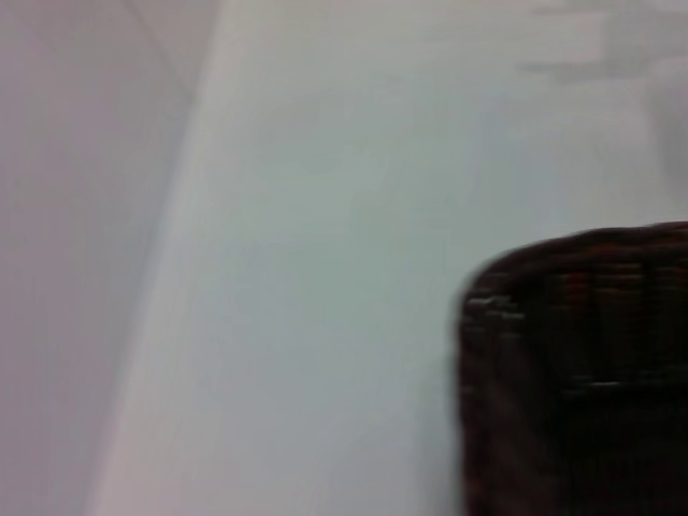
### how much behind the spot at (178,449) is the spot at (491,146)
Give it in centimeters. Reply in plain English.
Roughly 7 cm farther from the camera.

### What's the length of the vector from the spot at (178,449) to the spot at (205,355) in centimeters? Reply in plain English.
They're about 7 cm apart.

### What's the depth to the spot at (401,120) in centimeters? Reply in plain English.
Looks like 56 cm.

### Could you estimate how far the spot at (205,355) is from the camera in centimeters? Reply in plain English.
Depth: 48 cm.

